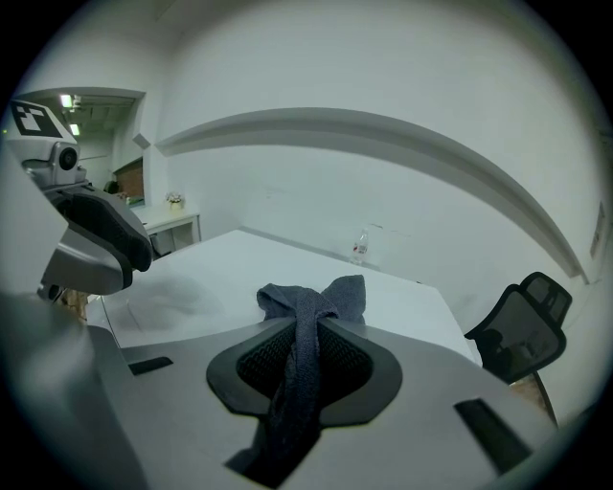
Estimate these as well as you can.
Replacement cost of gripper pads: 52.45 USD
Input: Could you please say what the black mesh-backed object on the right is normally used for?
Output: Sitting on
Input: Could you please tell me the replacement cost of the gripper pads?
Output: The replacement cost of the gripper pads is 52.45 USD.
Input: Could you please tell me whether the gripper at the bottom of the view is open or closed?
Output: Closed on a cloth
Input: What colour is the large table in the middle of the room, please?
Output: The large table is white.
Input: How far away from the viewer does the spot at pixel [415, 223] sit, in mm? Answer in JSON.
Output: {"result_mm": 665}
